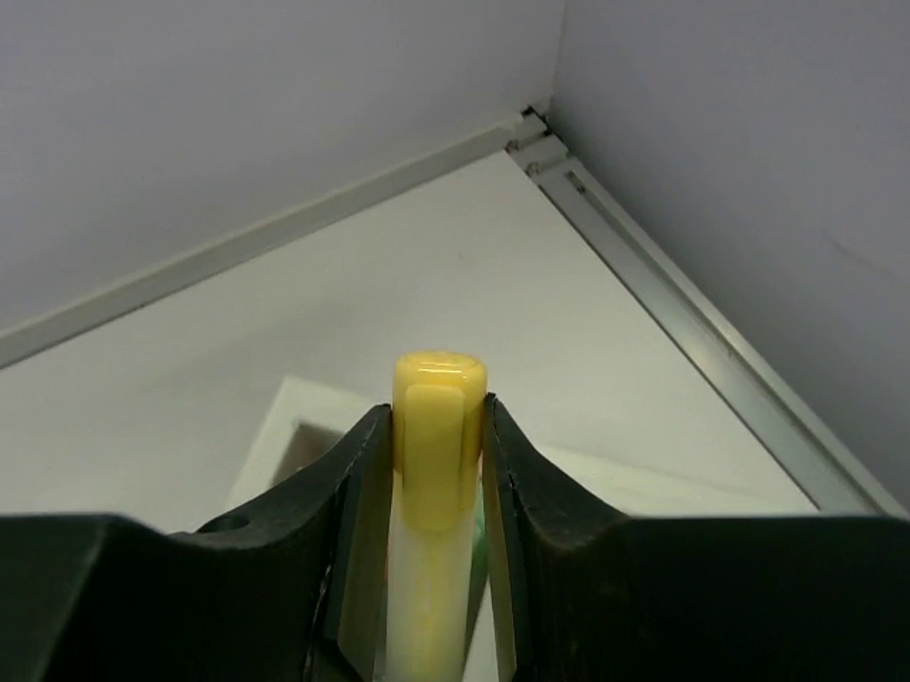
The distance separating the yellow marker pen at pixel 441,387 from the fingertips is 0.017 m.
